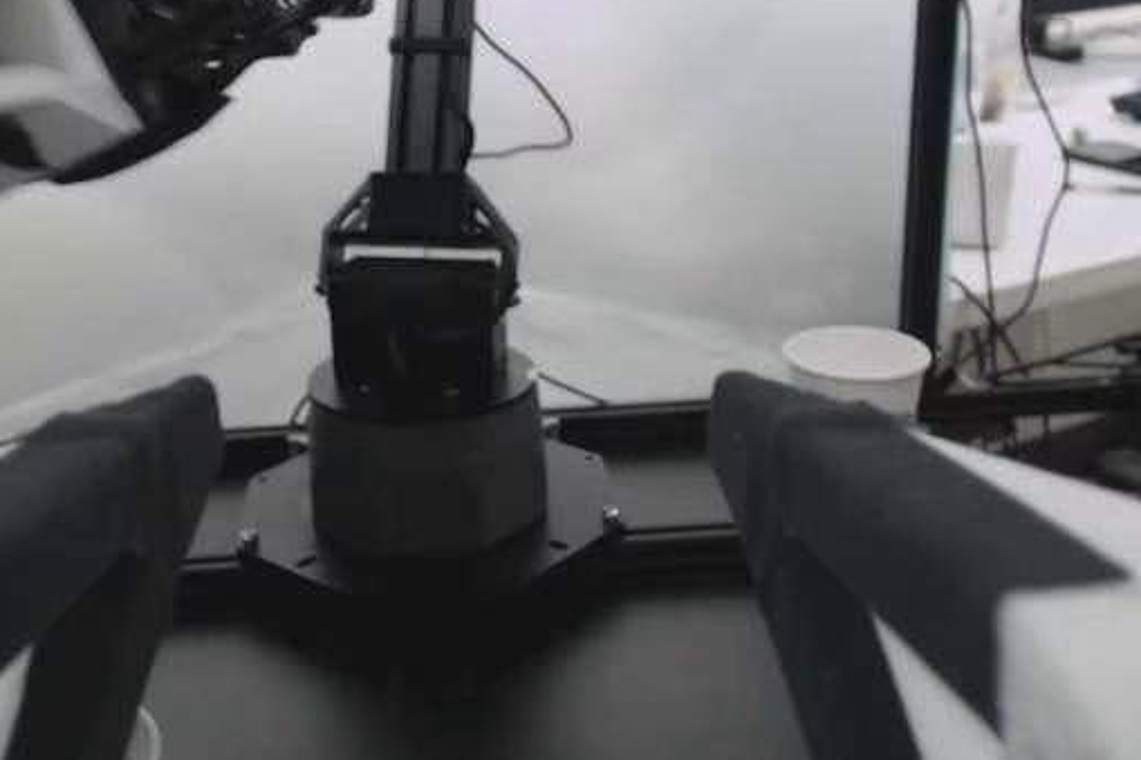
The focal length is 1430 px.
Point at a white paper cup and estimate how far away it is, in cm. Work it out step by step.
Location: (857, 368)
Edge pixels: (784, 341), (922, 380)
Size in the image = sqrt((922 - 784)^2 + (380 - 341)^2) = 143 px
Physical size ≈ 8.0 cm
Depth = focal length * physical size / size in the image = 1430 * 8.0 / 143 = 80.0 cm
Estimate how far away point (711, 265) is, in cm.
96.7
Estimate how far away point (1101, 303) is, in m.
1.01
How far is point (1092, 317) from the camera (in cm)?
100.6
